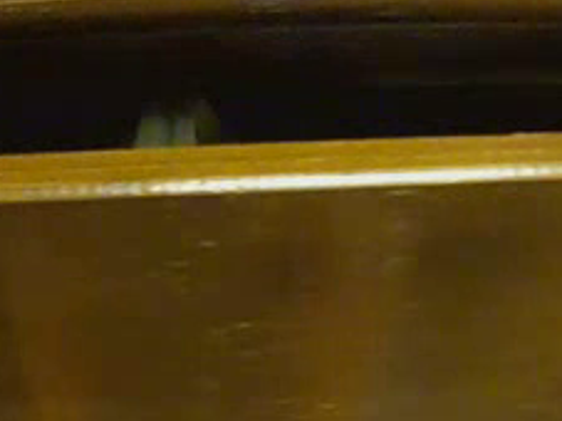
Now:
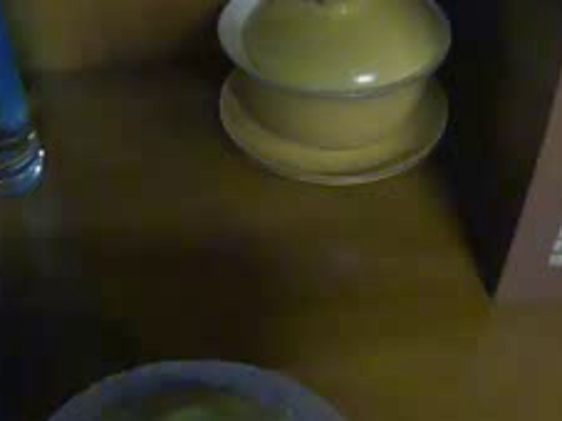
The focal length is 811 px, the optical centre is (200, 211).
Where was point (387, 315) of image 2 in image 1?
out of view
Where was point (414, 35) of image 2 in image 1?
out of view
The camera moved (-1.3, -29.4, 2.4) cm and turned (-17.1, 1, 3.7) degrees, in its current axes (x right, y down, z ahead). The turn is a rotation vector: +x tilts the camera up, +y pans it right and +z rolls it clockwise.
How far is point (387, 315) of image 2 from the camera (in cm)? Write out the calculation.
In image 1: out of view, so can't triangulate
Estimated depth: about 25.5 cm
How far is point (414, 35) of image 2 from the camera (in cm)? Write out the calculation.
In image 1: out of view, so can't triangulate
Estimated depth: about 25.9 cm
